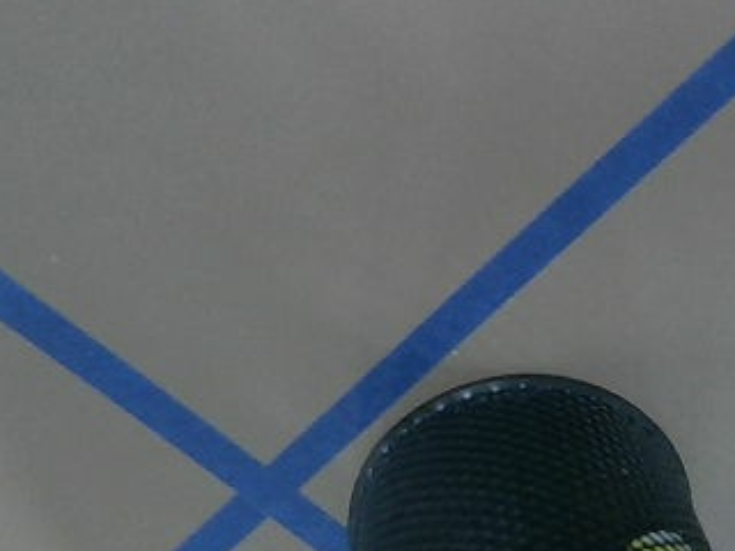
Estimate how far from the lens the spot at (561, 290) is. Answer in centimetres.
23.0 cm

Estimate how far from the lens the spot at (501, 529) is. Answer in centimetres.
19.8 cm

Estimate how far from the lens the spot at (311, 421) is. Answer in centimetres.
24.4 cm

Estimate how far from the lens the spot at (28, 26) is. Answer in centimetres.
20.8 cm

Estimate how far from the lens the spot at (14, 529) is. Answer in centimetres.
25.8 cm

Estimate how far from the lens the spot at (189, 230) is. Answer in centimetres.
22.5 cm

